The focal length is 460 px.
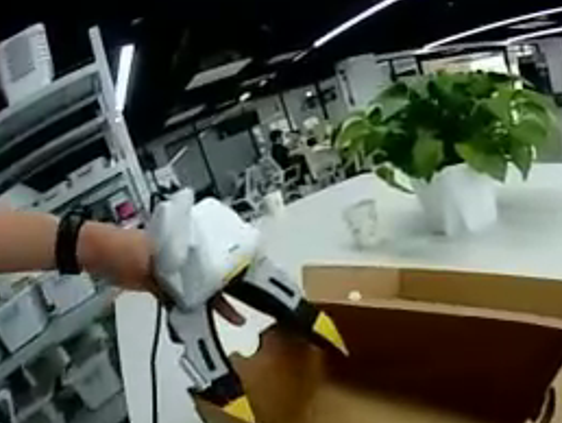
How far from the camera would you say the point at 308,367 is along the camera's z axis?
0.45 meters

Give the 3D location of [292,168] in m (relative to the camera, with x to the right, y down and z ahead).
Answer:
(0.132, -0.542, 5.897)

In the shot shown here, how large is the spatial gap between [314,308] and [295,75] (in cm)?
633.4

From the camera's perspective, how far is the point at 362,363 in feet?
1.37

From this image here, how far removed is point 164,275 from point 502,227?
634 mm

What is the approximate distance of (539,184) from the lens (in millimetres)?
977

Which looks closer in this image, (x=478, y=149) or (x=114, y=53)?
(x=478, y=149)

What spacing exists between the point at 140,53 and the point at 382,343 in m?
5.03

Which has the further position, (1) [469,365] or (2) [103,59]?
(2) [103,59]

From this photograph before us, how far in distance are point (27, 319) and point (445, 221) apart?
7.051 feet

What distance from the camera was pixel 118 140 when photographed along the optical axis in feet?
7.76

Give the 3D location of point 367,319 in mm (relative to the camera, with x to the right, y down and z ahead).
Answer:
(76, 95, 393)

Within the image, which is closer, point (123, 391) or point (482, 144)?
point (482, 144)

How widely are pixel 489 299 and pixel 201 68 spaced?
571.0cm

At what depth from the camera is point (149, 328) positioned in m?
0.98

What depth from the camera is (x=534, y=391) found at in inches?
10.48

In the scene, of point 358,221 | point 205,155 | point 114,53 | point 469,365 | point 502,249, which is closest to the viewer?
point 469,365

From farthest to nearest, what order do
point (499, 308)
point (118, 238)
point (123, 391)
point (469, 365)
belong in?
point (123, 391) → point (499, 308) → point (118, 238) → point (469, 365)

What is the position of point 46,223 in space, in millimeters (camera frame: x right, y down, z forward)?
(-215, -8, 387)

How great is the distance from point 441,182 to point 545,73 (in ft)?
18.79

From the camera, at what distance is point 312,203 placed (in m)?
1.71

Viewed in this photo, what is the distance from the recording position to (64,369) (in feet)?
8.12

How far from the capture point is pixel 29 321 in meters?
2.12
